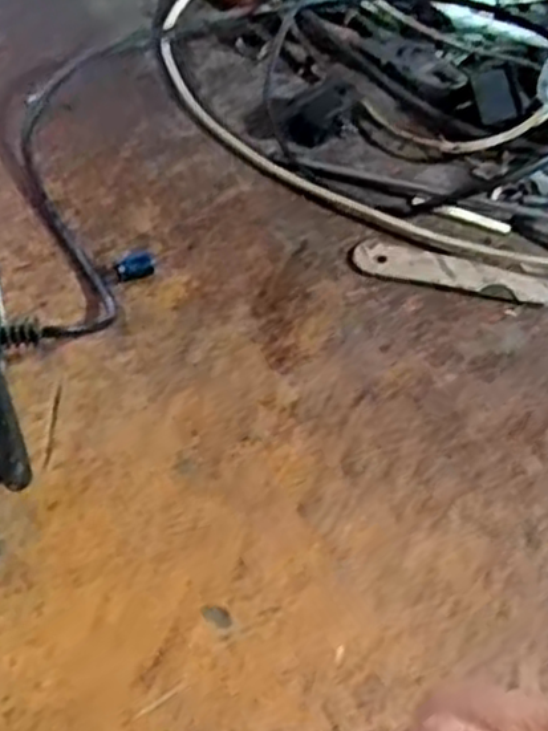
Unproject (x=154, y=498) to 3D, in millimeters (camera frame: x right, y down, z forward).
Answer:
(-41, 46, 346)

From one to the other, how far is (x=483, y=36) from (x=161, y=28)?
180mm

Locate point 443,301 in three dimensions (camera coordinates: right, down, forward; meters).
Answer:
(0.073, -0.028, 0.417)

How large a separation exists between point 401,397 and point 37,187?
19.3cm

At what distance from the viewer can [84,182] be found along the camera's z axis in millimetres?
450

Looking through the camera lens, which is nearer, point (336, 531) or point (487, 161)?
point (336, 531)

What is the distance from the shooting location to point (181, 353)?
38.9 centimetres

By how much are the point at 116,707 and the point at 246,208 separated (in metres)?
0.232

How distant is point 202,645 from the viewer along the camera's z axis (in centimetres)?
31.3

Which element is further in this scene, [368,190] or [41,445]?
[368,190]

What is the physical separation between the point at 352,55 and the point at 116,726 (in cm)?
34.8

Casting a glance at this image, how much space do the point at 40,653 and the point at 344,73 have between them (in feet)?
1.126

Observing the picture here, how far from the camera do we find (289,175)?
45.5 centimetres

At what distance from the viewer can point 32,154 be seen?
0.457 meters

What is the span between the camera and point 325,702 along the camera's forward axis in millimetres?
305

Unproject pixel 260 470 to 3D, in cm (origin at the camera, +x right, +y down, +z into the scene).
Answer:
(-0.5, 3.8, 35.7)

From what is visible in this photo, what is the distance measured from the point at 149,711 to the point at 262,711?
3.4 cm

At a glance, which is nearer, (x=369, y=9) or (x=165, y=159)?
(x=165, y=159)

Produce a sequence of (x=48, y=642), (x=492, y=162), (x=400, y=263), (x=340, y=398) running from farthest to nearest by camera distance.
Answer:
(x=492, y=162)
(x=400, y=263)
(x=340, y=398)
(x=48, y=642)

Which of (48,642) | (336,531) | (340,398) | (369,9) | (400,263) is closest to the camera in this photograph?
(48,642)

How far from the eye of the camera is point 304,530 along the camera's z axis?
0.342 metres

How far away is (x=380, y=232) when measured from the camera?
0.440 meters

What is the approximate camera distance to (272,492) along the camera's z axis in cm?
35.2
